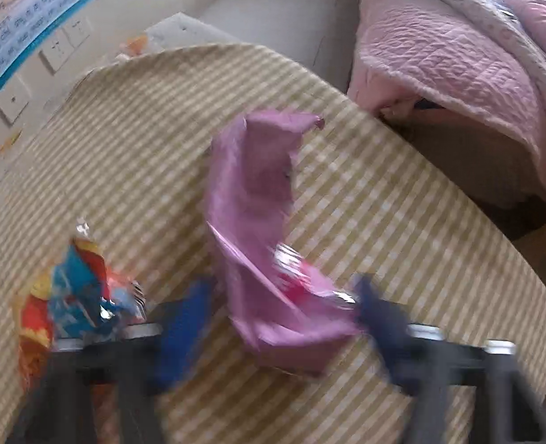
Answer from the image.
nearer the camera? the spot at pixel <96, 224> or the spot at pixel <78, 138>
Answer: the spot at pixel <96, 224>
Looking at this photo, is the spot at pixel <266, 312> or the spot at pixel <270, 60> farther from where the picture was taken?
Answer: the spot at pixel <270, 60>
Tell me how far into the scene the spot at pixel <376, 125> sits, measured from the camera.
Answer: 5.8 inches
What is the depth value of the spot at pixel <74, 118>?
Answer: 6.1 inches
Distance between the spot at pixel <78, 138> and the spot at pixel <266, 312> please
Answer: 6.7 inches
